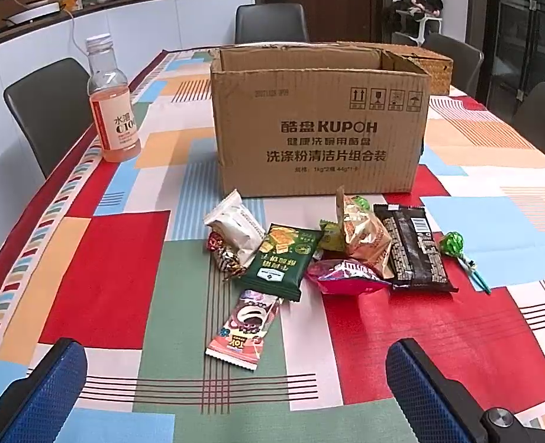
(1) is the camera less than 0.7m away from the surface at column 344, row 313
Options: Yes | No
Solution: Yes
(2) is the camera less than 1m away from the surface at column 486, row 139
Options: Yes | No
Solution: Yes
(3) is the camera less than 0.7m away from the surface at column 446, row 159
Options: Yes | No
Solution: Yes
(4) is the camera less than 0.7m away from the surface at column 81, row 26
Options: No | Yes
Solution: No
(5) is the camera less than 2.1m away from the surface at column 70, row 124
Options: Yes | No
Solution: Yes
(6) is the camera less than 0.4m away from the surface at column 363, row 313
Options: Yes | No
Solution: Yes
